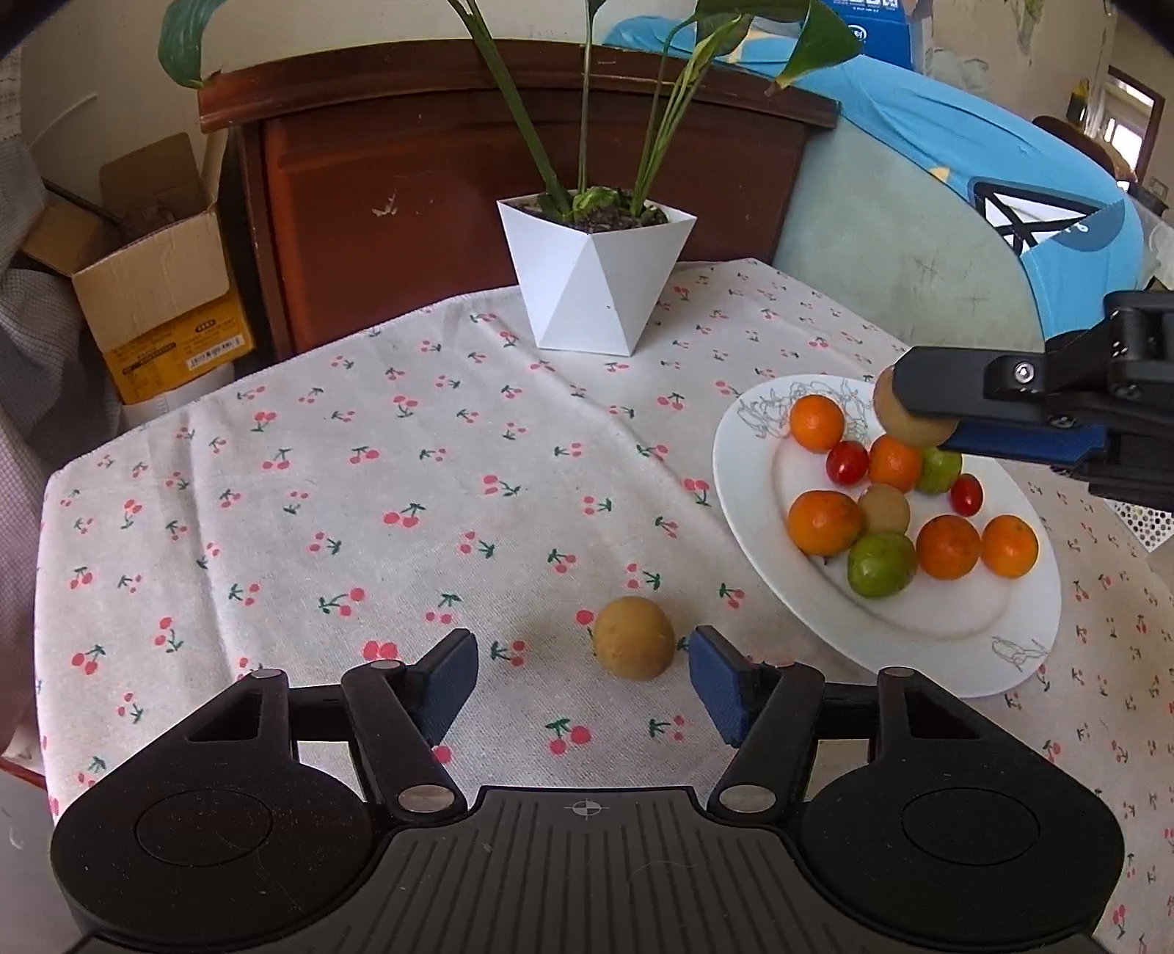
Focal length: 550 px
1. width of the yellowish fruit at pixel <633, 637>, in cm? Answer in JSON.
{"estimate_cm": 2.6}
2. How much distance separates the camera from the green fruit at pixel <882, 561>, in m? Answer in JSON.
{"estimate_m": 0.192}
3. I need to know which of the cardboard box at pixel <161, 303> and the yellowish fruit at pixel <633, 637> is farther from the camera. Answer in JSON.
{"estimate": "cardboard box"}
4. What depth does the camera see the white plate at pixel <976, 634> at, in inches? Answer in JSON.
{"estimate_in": 7.6}
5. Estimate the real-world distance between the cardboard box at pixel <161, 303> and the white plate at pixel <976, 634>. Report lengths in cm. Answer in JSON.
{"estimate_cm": 53.7}
